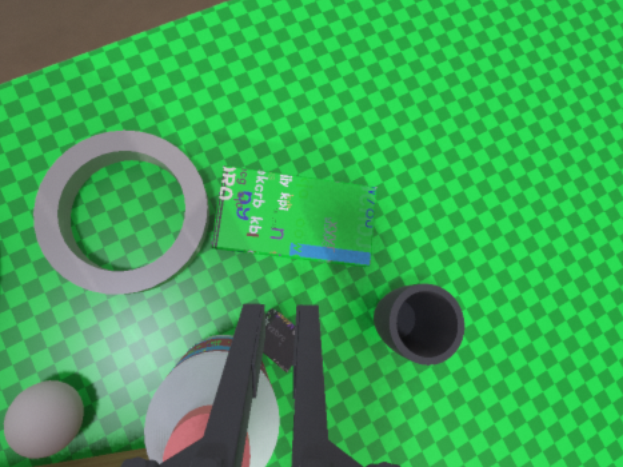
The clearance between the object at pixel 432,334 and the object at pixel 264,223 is 2.1 cm.
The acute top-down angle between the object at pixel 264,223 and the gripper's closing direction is 5 deg.
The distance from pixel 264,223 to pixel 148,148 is 8.9 cm.
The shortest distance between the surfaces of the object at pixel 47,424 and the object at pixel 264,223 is 11.3 cm.
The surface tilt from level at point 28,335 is 0 deg.
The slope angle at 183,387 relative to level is 62 deg.
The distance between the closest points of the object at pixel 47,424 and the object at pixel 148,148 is 5.4 cm.
